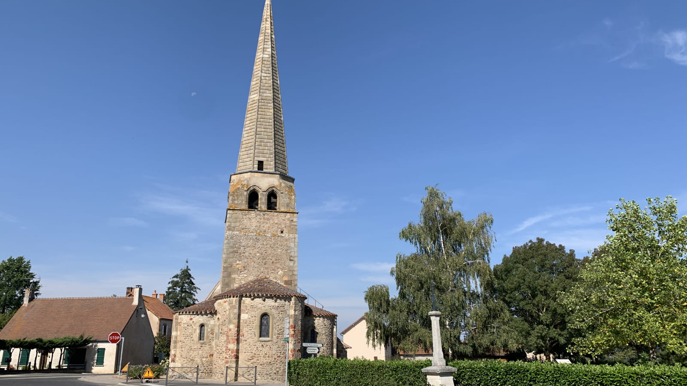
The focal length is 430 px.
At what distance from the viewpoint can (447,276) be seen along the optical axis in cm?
2350

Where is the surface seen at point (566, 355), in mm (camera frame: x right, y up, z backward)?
(16579, -12102, -32062)

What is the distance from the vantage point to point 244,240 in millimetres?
25969

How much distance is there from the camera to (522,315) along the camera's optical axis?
3075 centimetres

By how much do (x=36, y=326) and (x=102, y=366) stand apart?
7.11m

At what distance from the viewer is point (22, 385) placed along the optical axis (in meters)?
20.0

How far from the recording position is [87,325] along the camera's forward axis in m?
33.1

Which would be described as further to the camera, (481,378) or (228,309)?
(228,309)

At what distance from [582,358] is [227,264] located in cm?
2663

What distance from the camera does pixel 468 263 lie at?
24406mm

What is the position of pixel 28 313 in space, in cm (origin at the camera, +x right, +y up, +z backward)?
(-2552, -977, -3494)

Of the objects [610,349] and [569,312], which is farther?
[569,312]

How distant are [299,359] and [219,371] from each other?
446cm

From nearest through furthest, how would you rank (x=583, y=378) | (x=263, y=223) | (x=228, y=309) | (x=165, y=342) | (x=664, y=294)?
(x=583, y=378) → (x=664, y=294) → (x=228, y=309) → (x=263, y=223) → (x=165, y=342)

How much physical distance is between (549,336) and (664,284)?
13623mm

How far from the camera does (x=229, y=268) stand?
25.3 meters

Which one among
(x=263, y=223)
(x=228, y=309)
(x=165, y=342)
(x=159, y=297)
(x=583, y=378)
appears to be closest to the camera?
(x=583, y=378)

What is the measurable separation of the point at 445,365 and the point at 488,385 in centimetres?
153

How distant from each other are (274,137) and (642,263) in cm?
2134

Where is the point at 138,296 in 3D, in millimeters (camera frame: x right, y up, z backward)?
(-16934, -8529, -35562)

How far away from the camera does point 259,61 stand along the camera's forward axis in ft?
105

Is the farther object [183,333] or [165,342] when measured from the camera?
[165,342]

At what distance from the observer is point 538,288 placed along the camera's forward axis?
2936cm
